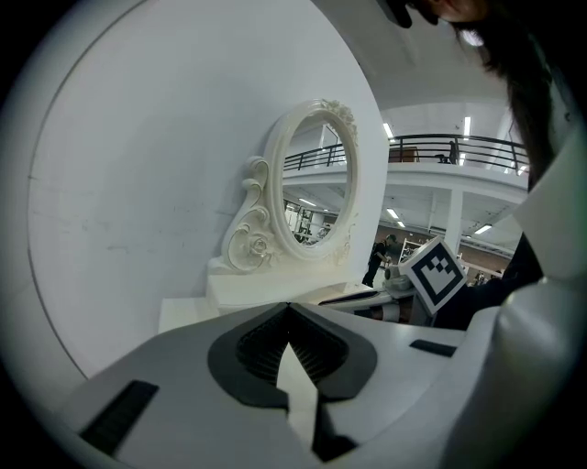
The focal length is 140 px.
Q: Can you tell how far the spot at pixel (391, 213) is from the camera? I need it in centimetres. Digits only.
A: 464.0
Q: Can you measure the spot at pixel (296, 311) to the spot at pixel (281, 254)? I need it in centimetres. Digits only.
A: 37.2
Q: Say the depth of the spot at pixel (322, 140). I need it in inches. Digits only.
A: 20.8
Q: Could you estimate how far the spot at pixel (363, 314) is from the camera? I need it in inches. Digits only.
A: 5.4
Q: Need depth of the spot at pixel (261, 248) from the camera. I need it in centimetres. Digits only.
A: 38.0
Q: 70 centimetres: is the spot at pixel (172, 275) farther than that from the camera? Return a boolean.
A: False
